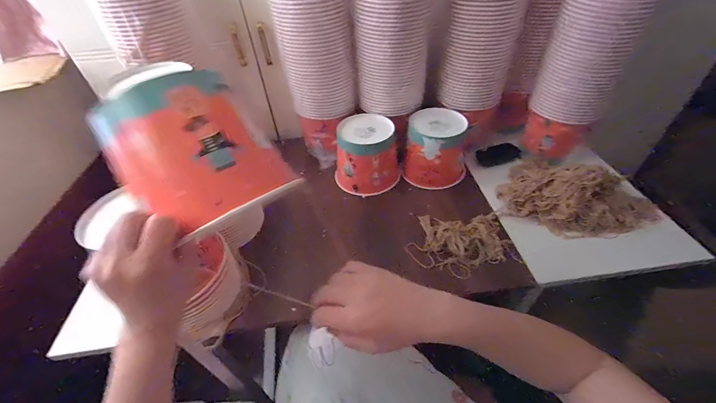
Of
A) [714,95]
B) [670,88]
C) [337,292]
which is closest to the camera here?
[337,292]

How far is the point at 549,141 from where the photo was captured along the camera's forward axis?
0.804m

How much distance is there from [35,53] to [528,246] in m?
1.462

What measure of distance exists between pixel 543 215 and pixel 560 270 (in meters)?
0.121

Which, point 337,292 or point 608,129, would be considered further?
point 608,129

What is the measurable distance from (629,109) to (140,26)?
112.0cm

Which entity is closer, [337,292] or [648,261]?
[337,292]

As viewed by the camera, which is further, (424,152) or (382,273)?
(424,152)

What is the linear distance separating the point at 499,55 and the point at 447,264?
1.632 ft

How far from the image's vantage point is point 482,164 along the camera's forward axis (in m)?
0.842

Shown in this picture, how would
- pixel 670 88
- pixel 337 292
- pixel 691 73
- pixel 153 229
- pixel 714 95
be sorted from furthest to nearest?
1. pixel 670 88
2. pixel 691 73
3. pixel 714 95
4. pixel 337 292
5. pixel 153 229

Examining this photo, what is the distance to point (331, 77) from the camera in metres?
0.752

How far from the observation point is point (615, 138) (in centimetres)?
86.1

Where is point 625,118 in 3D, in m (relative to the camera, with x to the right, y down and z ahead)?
(0.699, -0.218, 0.814)

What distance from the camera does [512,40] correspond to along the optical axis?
2.340 feet

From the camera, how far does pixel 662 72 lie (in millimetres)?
720

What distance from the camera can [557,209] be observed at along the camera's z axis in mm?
676

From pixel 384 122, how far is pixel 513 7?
14.07 inches

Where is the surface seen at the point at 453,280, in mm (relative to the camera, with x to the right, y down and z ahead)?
(188, 156, 616)

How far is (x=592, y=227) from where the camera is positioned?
0.666 metres

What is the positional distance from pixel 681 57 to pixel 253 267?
957 millimetres

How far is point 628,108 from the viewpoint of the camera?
2.568 feet

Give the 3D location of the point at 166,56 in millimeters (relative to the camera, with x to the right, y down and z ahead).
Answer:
(-399, -302, 657)
